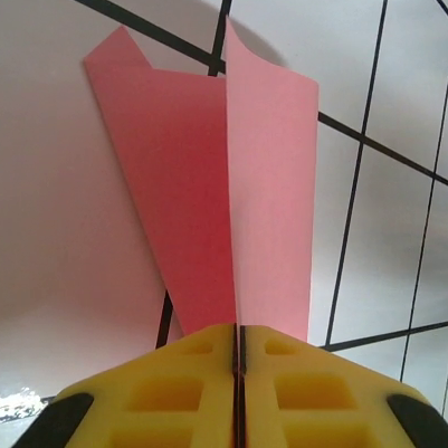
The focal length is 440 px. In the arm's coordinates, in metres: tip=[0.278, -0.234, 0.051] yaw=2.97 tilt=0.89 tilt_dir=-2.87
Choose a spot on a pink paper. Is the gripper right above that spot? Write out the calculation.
Pink paper: at (272, 101)
Going straight down, the gripper lands at: (125, 296)
Error right in the picture ~ 0.059 m
Error up in the picture ~ 0.055 m
Picture right, in the arm's axes = (cos(yaw), sin(yaw)) = (cos(2.97), sin(2.97)) = (-0.985, 0.171)
Picture up, in the arm's axes = (-sin(yaw), cos(yaw)) = (-0.171, -0.985)
Move = error right * picture right + error up * picture up = 0.059 * (-0.985, 0.171) + 0.055 * (-0.171, -0.985) = (-0.068, -0.044) m
Goal = tip + move = (0.278, -0.234) + (-0.068, -0.044) = (0.210, -0.278) m
Length of the move = sqrt((-0.068)**2 + (-0.044)**2) = 0.081 m
Lined up (within 0.02 m)? 0.081 >= 0.02, so no
